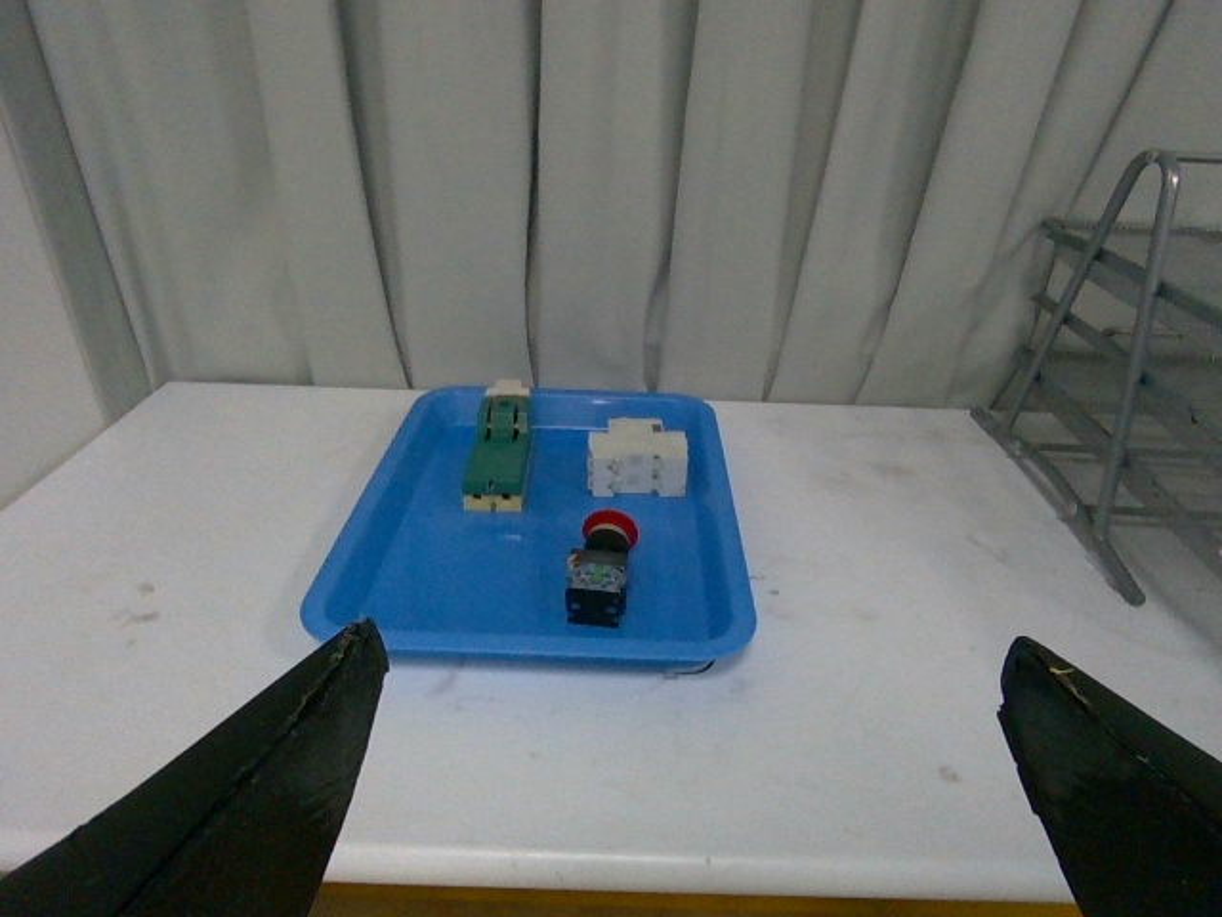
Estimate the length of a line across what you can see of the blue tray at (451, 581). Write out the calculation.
Actual span: about 25.9 cm
Edges: (350, 517), (737, 533)
Span in pixels = sqrt((737 - 350)^2 + (533 - 517)^2) = 387 px
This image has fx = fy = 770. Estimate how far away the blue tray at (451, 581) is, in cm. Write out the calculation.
Depth = focal length * actual span / span in pixels = 770 * 25.9 / 387 = 51.5 cm
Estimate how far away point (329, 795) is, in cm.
8.6
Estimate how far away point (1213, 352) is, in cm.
47.7
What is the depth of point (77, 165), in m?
0.620
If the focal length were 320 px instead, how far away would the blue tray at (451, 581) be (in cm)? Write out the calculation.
Depth = focal length * actual span / span in pixels = 320 * 25.9 / 387 = 21.4 cm
